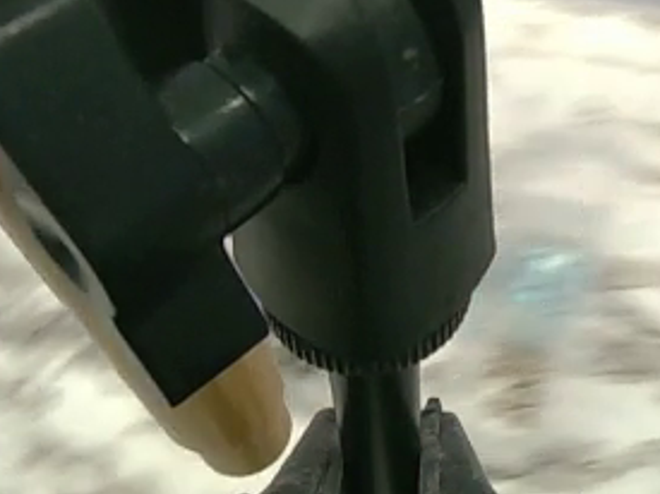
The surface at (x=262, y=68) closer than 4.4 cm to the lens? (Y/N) N
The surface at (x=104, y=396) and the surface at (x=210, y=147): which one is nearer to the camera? surface at (x=210, y=147)
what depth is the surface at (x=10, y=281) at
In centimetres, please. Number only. 56.8
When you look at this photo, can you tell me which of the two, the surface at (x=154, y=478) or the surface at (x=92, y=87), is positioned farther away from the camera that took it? surface at (x=154, y=478)
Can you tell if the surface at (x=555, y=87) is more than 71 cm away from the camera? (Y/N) N
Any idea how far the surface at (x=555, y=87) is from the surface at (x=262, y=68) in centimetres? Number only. 50.1
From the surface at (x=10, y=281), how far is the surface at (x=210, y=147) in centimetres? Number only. 51.6
